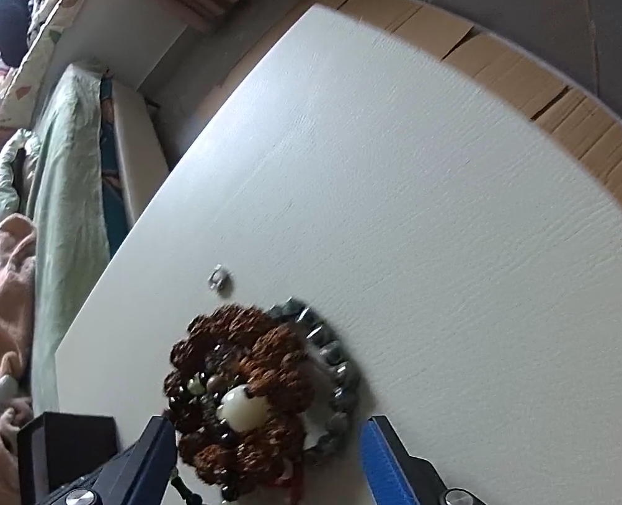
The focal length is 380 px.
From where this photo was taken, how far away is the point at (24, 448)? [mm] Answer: 233 millimetres.
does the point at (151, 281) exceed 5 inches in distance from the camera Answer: Yes.
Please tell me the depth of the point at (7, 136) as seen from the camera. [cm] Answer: 128.4 centimetres.
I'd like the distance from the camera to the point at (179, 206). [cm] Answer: 25.9 centimetres.
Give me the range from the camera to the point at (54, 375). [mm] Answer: 357 millimetres.
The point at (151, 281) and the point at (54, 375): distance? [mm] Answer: 243 millimetres.
